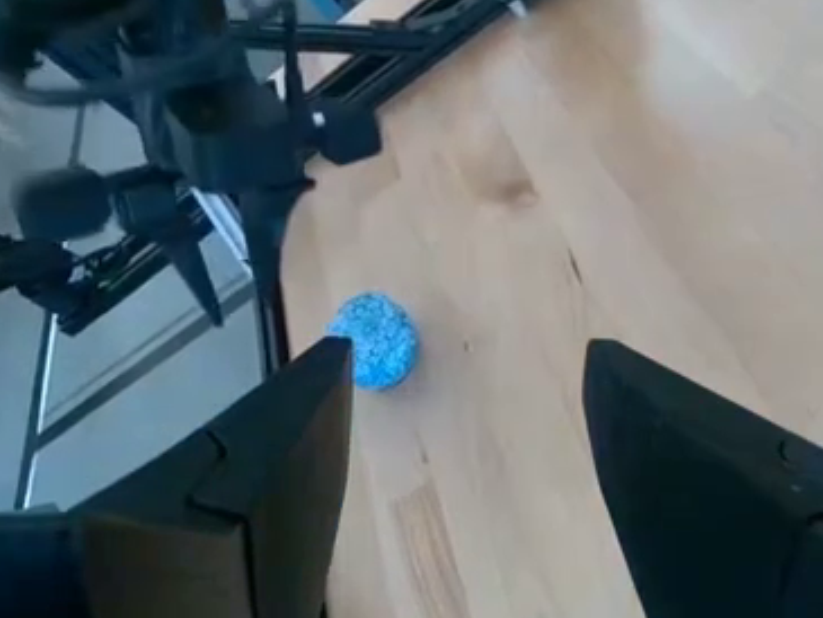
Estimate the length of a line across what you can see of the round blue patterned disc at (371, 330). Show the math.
Real span ≈ 6.8 cm
Edges: (353, 296), (401, 383)
Span in pixels = √((401 − 353)² + (383 − 296)²) = 99 px
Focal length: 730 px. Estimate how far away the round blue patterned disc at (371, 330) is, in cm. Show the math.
Distance = focal length × real span ÷ span in pixels = 730 × 6.8 ÷ 99 = 50.1 cm
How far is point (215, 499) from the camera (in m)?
0.061
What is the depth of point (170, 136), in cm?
34.3
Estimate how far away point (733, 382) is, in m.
0.374
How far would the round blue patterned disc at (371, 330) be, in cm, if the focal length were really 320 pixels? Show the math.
Distance = focal length × real span ÷ span in pixels = 320 × 6.8 ÷ 99 = 22.0 cm
